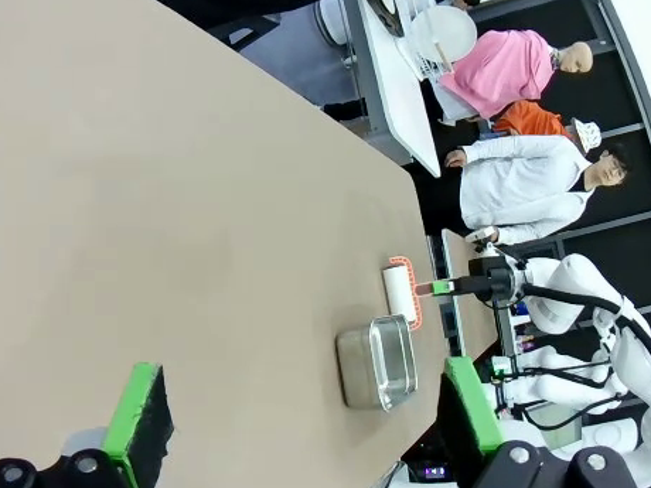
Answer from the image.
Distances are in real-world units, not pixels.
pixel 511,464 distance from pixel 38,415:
29 cm.
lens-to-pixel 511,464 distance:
10 cm.
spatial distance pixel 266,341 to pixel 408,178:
83 cm.
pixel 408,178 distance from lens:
127 cm.
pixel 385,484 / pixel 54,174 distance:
102 cm.
